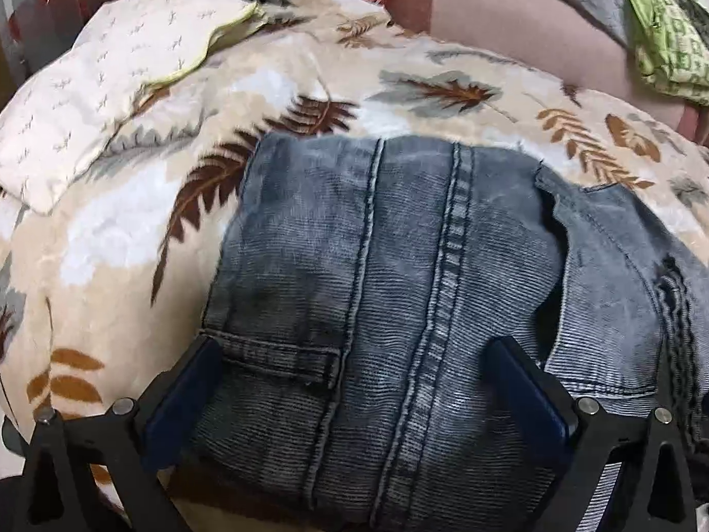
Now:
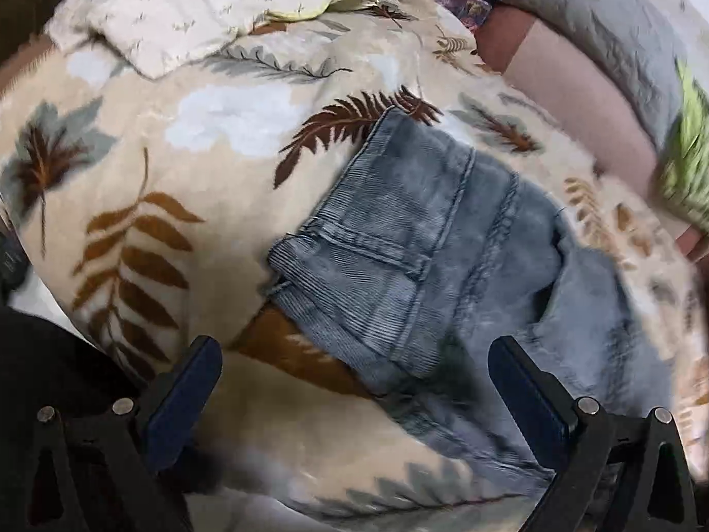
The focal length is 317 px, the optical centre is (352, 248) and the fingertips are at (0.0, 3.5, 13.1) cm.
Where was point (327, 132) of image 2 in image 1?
[194, 206]
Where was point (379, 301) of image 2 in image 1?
[270, 440]
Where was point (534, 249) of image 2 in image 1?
[511, 253]
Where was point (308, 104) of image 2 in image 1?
[184, 174]
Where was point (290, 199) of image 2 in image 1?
[171, 312]
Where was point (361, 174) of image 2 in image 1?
[236, 248]
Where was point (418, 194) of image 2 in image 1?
[307, 249]
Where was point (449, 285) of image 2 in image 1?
[380, 377]
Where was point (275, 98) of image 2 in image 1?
[150, 183]
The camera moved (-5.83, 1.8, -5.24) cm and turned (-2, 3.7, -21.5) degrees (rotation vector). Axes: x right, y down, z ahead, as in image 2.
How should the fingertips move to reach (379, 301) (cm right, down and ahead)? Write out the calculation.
Same point in image 1: (270, 440)
Lens distortion: too large to triangulate
Depth by eye ≈ 12.9 cm
Right of the camera = (x - centre x) × depth / focal length = (379 - 352) × 12.9 / 317 = 1.1 cm
Down from the camera = (y - centre y) × depth / focal length = (301 - 248) × 12.9 / 317 = 2.2 cm
From the fingertips = (right, down, depth) - fingertips = (1.1, 2.2, 12.9) - (0.0, 3.5, 13.1) = (1.1, -1.3, -0.2) cm
Between the fingers? maybe
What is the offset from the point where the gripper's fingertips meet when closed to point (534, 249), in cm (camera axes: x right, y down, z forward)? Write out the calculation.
Same point in image 1: (511, 253)
Lens distortion: too large to triangulate
Depth by eye ≈ 17.1 cm
Right of the camera ≈ 11.1 cm
Down from the camera ≈ 0.0 cm
From the fingertips = (right, down, depth) - fingertips = (11.1, 0.0, 17.1) - (0.0, 3.5, 13.1) = (11.1, -3.5, 4.0) cm
Between the fingers? no
